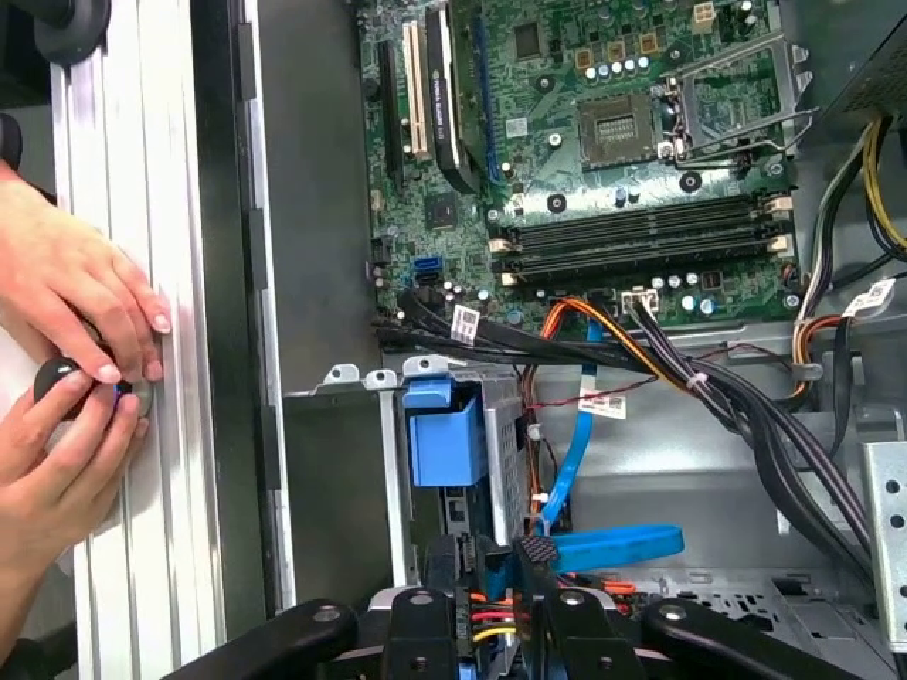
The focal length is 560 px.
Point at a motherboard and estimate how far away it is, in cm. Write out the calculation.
Position in the image: (590, 149)
Endpoints: (369, 166), (787, 159)
Apparent size = √((787 - 369)² + (166 - 159)²) = 418 px
True size ≈ 24.6 cm
Depth = focal length · true size / apparent size = 560 · 24.6 / 418 = 33.0 cm
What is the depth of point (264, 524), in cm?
20.7
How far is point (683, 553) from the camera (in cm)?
32.4
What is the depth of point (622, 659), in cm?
8.9
